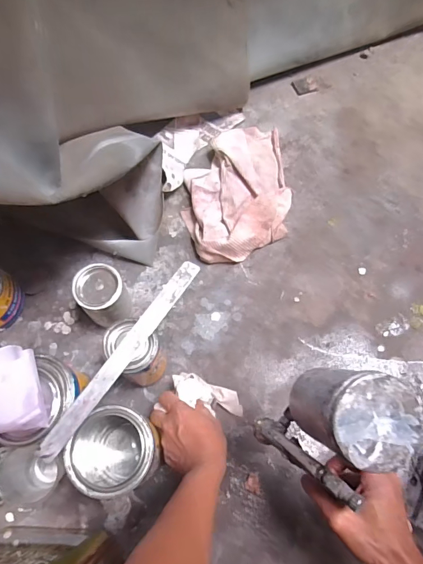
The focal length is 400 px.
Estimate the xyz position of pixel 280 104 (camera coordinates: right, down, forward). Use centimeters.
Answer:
(14.7, -37.7, 86.3)

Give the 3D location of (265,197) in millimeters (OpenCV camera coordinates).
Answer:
(98, -155, 738)

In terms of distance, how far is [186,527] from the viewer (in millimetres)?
350

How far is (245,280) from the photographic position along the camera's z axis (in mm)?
698

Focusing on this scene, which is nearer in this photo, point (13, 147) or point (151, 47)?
point (13, 147)

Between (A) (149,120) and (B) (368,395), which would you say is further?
(A) (149,120)

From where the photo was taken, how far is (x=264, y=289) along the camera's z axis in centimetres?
69.1

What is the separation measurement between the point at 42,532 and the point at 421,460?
555 millimetres

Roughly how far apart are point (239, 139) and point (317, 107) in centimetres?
19.9

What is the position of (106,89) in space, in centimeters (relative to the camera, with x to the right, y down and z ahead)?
(-17.5, -32.0, 67.0)

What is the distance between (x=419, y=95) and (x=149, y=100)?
0.582 meters

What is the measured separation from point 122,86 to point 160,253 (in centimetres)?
28.9

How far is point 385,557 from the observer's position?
0.375 metres

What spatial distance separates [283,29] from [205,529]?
2.744 feet

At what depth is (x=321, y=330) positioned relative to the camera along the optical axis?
0.665 m

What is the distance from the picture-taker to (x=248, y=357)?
650 millimetres

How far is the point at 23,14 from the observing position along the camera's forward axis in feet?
1.147

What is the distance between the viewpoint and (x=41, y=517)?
1.841 feet

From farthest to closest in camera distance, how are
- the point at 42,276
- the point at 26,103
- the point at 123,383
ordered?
the point at 42,276 → the point at 123,383 → the point at 26,103

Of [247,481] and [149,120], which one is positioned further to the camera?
[149,120]

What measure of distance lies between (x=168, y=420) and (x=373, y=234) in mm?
492

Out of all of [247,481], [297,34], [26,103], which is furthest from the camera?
[297,34]

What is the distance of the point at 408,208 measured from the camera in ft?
2.497
